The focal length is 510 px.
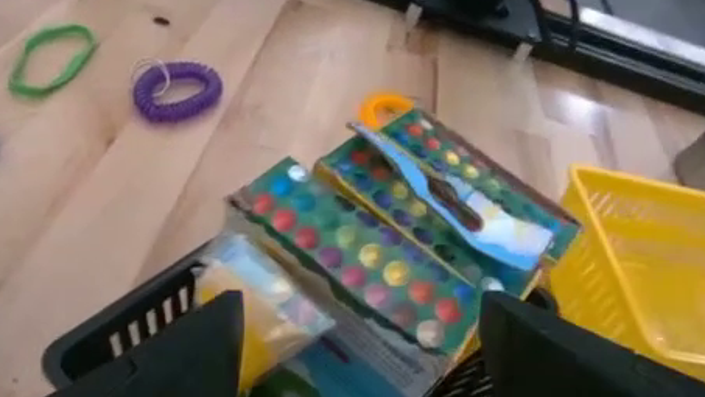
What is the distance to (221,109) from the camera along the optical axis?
312 mm

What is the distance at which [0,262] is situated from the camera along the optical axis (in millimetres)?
203

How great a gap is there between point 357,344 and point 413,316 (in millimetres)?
19

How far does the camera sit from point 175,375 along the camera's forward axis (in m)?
0.066

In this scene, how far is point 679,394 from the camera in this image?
0.065m

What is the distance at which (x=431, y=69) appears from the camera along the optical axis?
0.424 metres

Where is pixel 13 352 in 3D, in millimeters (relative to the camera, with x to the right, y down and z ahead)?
(-130, 59, 181)

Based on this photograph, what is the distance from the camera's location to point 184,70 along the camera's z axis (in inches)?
12.56

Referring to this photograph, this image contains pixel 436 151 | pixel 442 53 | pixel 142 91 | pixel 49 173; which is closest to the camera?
pixel 436 151

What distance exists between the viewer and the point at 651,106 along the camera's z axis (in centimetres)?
50.0

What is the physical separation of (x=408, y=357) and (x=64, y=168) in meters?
0.209

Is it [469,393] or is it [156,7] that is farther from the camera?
[156,7]

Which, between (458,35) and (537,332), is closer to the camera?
(537,332)

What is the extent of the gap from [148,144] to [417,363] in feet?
0.696

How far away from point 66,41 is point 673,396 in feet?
1.172

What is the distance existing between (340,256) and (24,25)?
0.989ft

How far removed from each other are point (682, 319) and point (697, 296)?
0.030 m

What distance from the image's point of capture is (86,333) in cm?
14.1

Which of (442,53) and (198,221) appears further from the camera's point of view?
(442,53)

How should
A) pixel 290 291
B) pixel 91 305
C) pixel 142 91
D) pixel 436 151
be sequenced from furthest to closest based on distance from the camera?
1. pixel 142 91
2. pixel 91 305
3. pixel 436 151
4. pixel 290 291

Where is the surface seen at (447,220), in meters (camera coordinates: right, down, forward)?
(0.027, 0.007, 0.148)

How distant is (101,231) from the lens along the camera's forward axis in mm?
229

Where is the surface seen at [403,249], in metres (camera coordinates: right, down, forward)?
(0.014, 0.014, 0.137)
